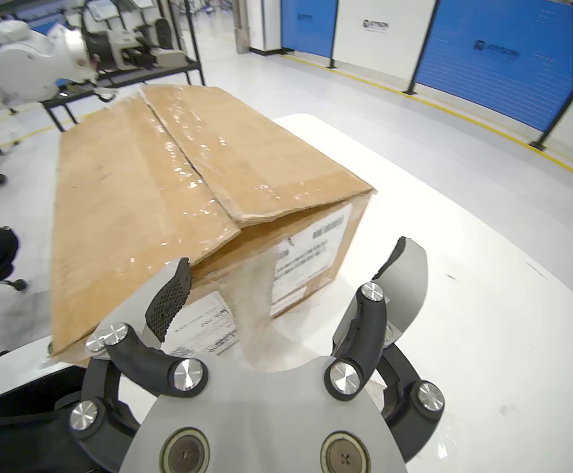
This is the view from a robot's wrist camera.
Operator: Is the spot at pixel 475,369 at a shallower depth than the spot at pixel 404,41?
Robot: Yep
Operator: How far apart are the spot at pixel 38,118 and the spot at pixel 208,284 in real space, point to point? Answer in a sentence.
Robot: The estimated distance from the spot at pixel 208,284 to the spot at pixel 38,118 is 3.72 m.
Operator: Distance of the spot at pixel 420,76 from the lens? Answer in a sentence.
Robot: The scene depth at the spot at pixel 420,76 is 2.28 m.
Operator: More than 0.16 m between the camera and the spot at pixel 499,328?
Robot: Yep
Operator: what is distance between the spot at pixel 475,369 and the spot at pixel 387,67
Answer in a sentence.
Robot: The vector from the spot at pixel 475,369 to the spot at pixel 387,67 has a length of 3.40 m.
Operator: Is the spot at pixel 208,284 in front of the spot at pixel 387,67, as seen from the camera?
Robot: Yep
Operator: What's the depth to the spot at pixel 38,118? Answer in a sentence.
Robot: The spot at pixel 38,118 lies at roughly 2.35 m from the camera.
